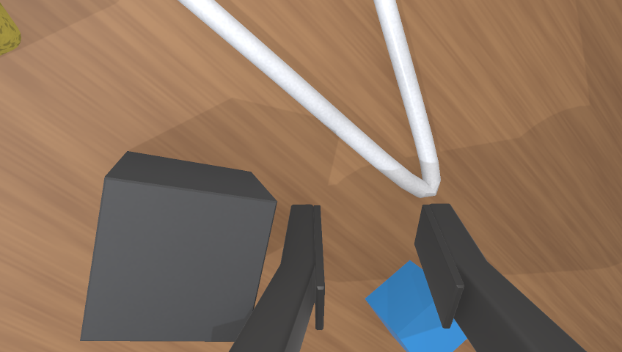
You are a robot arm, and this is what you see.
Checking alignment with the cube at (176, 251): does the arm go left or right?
left

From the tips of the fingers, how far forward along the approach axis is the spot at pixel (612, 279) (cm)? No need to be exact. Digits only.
3

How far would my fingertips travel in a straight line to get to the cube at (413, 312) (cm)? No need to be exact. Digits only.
3

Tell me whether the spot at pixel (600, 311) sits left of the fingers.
No.

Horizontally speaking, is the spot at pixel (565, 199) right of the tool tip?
Yes.

